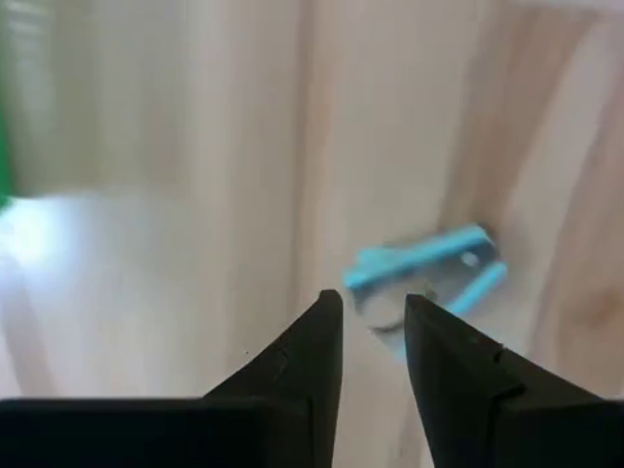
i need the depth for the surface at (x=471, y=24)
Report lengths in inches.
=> 6.2
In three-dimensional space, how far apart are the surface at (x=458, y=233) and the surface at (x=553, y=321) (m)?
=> 0.065
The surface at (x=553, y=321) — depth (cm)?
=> 18.9
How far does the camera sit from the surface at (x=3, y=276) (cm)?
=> 25.4
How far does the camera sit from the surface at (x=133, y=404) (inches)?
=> 1.4
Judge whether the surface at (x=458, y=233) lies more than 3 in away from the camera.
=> Yes.
